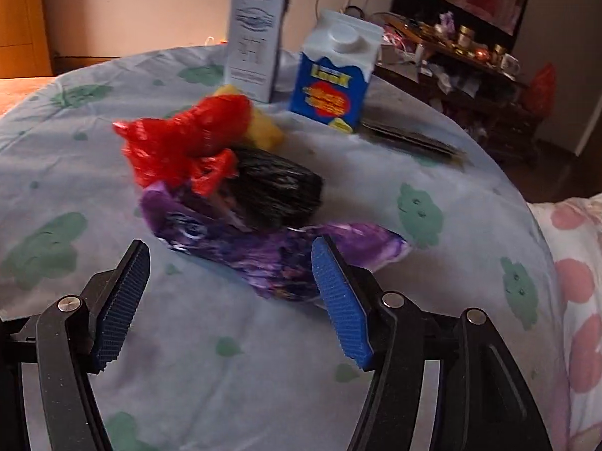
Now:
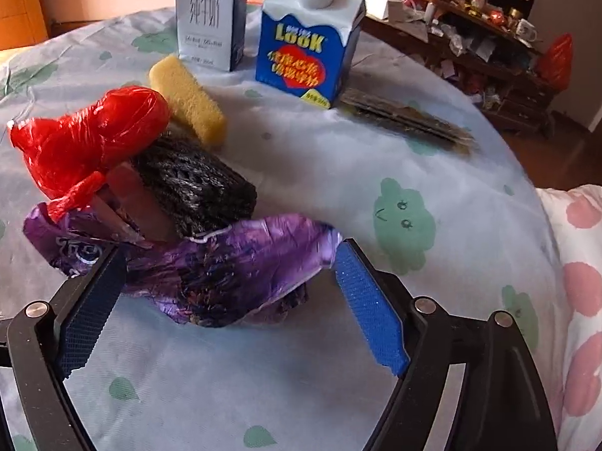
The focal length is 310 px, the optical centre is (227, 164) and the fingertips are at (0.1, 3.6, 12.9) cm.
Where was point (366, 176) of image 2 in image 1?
[388, 181]
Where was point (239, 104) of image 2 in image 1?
[282, 128]
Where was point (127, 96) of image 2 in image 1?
[229, 99]
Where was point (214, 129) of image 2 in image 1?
[275, 143]
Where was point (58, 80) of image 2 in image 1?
[116, 99]
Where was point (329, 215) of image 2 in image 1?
[365, 208]
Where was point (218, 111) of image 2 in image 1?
[277, 128]
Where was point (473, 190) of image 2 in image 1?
[469, 191]
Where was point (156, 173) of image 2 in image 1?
[242, 171]
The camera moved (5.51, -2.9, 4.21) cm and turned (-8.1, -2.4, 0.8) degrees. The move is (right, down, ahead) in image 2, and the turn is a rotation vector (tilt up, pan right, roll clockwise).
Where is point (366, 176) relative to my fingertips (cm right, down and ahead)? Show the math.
Same point in image 1: (388, 181)
Lens distortion: large, but it mostly cancels out here
Without the rotation = (388, 181) rotated by (8.1, 2.4, -0.8) degrees = (405, 135)
Disparity in y = 135 - 176 = -41 px
Pixels from centre = 135 - 164 = -29 px
Depth = (focal length * move down - pixels from centre * move ahead) / disparity = (310 * (-2.9) - (-29) * 4.21) / (-41) = (-899 - (-122.09)) / (-41) = -776.91 / (-41) = 18.9 cm
Right of the camera ≈ 9.2 cm
Down from the camera ≈ 0.8 cm
Offset = (right, down, depth) - fingertips = (9.2, 0.8, 18.9) - (0.1, 3.6, 12.9) = (9.1, -2.8, 6.0) cm
Between the fingers? no
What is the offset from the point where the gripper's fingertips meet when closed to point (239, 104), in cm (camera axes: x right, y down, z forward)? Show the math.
Same point in image 1: (282, 128)
Lens distortion: small
Without the rotation = (282, 128) rotated by (8.1, 2.4, -0.8) degrees = (296, 81)
Disparity in x = 296 - 239 = 57 px
Pixels from centre = 296 - 227 = 69 px
Depth = (focal length * move right - pixels from centre * move ahead) / disparity = (310 * 5.51 - 69 * 4.21) / 57 = (1708.1 - 290.49) / 57 = 1417.61 / 57 = 24.9 cm
Right of the camera = (x - centre x) * depth / focal length = (239 - 227) * 24.9 / 310 = 1.0 cm
Down from the camera = (y - centre y) * depth / focal length = (104 - 164) * 24.9 / 310 = -4.8 cm
Offset = (right, down, depth) - fingertips = (1.0, -4.8, 24.9) - (0.1, 3.6, 12.9) = (0.9, -8.4, 12.0) cm
Between the fingers? no
